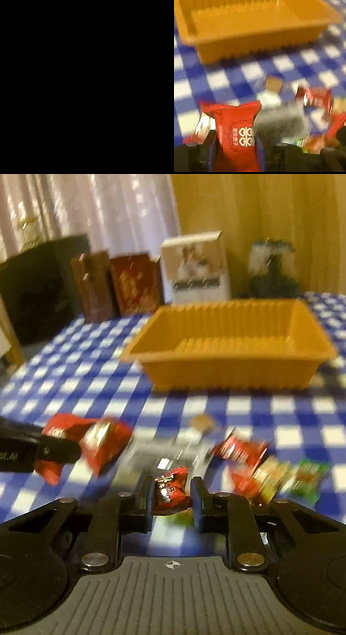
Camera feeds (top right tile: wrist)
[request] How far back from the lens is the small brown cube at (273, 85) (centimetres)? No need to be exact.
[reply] The depth at the small brown cube at (273, 85) is 30 cm.
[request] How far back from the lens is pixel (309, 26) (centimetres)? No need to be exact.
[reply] The depth at pixel (309, 26) is 33 cm.
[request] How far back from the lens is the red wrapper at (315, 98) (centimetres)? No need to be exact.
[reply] The depth at the red wrapper at (315, 98) is 30 cm.
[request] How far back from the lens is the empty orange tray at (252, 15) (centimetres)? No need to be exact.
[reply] The depth at the empty orange tray at (252, 15) is 43 cm.
